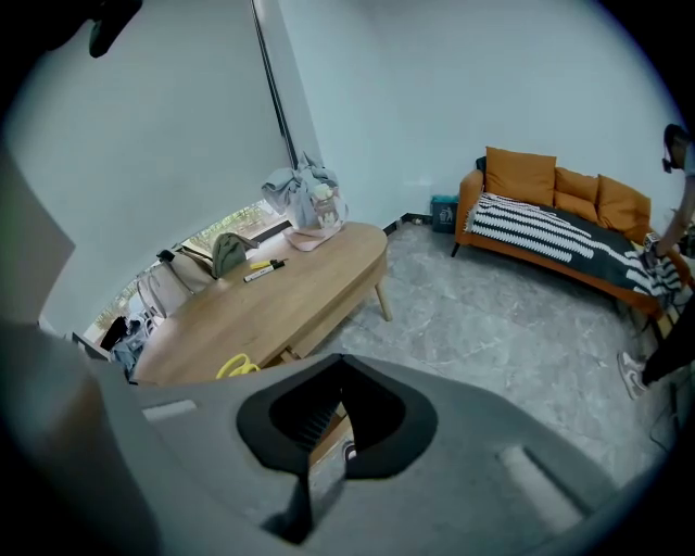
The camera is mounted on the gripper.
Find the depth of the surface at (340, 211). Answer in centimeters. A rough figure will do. Around 61 cm.
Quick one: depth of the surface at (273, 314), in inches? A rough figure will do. Approximately 14 in.
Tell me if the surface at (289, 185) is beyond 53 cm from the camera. Yes
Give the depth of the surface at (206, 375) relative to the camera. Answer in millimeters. The depth is 246 mm.
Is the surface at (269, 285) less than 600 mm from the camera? Yes
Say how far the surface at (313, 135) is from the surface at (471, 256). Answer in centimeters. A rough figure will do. ~126 cm
